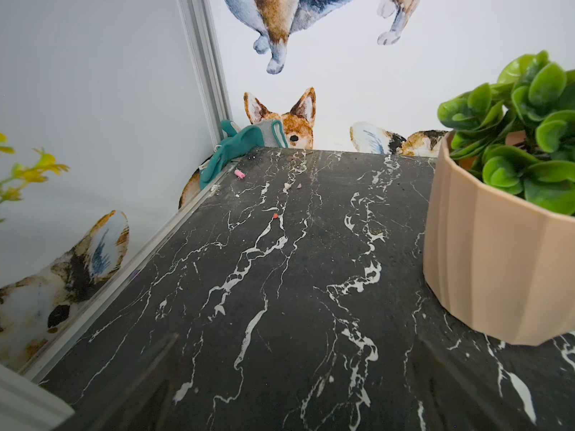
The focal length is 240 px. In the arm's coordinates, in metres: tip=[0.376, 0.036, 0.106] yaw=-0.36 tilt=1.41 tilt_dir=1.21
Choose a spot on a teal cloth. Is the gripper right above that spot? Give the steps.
Teal cloth: at (241, 141)
Spot straight below the gripper: (306, 430)
Error right in the image ≈ -0.115 m
Error up in the image ≈ 0.408 m
Image right, in the arm's axes = (cos(yaw), sin(yaw)) = (cos(-0.36), sin(-0.36)) = (0.936, -0.352)
Image up, in the arm's axes = (-sin(yaw), cos(yaw)) = (0.352, 0.936)
Move = error right × image right + error up × image up = -0.115 × (0.936, -0.352) + 0.408 × (0.352, 0.936) = (0.036, 0.422) m
New position = tip + move = (0.376, 0.036) + (0.036, 0.422) = (0.412, 0.458) m
Distance to move = √(0.036² + 0.422²) = 0.424 m
Lined up (within 0.02 m)? 0.424 ≥ 0.02, so no
